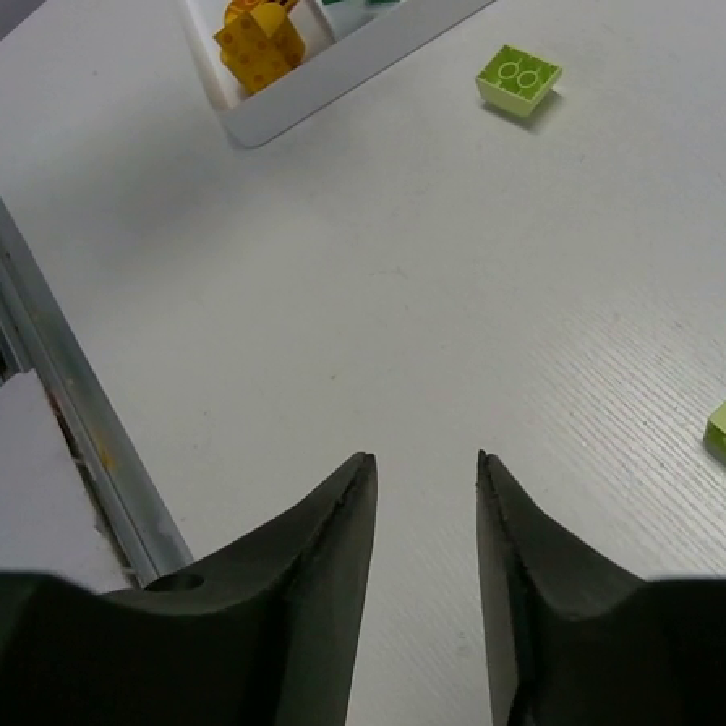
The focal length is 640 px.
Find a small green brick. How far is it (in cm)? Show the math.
Pixel: (514, 81)
Opposite edges: (501, 109), (529, 54)
Size in the image = sqrt((529 - 501)^2 + (109 - 54)^2) = 62 px
Real size ≈ 3.9 cm
Distance = focal length * real size / size in the image = 640 * 3.9 / 62 = 40.3 cm
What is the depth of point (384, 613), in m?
0.337
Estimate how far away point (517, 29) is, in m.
0.444
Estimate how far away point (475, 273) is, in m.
0.389
